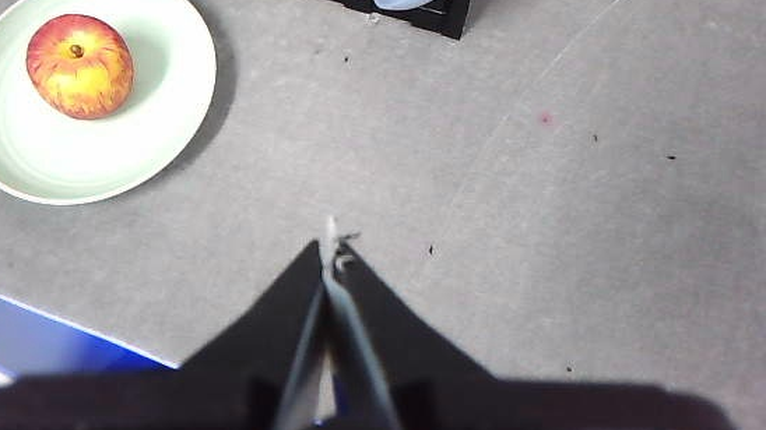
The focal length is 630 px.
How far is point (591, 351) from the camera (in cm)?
40.9
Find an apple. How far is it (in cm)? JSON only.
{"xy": [81, 73], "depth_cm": 43.4}
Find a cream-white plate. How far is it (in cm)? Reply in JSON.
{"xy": [44, 157], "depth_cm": 47.4}
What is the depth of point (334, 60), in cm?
50.3
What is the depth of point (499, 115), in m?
0.476
